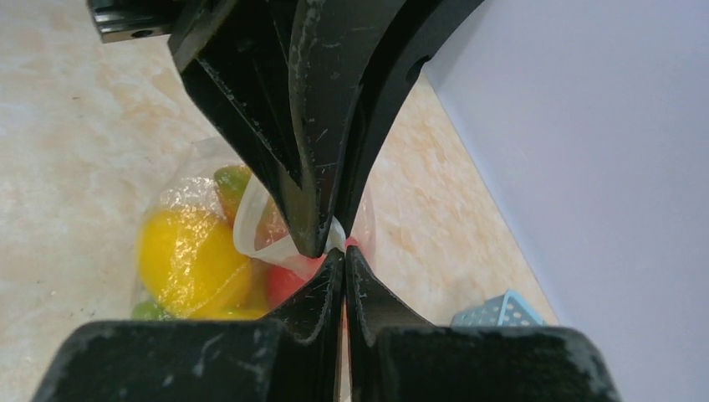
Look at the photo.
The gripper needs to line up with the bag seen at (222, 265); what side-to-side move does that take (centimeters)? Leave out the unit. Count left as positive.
7.6

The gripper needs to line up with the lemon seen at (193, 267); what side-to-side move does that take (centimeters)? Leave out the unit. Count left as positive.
9.2

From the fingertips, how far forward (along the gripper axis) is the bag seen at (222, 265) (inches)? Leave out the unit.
1.3

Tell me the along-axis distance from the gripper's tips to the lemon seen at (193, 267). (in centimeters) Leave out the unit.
2.9

